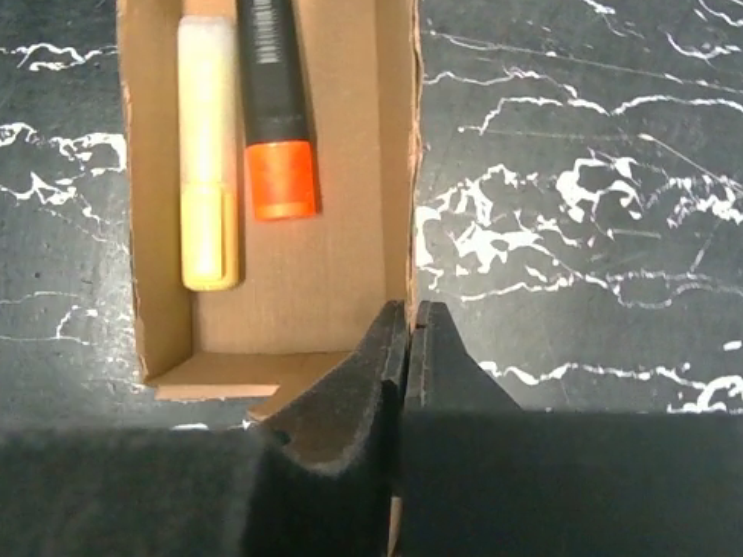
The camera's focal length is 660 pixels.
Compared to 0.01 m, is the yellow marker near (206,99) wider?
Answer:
Yes.
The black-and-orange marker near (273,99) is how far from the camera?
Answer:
Approximately 28.0 cm.
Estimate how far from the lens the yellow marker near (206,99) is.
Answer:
Approximately 28.0 cm.
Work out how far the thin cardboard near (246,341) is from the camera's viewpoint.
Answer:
Approximately 29.4 cm.
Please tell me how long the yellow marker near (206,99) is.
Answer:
Approximately 11.6 cm.
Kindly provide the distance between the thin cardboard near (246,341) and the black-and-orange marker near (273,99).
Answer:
Approximately 10.7 cm.
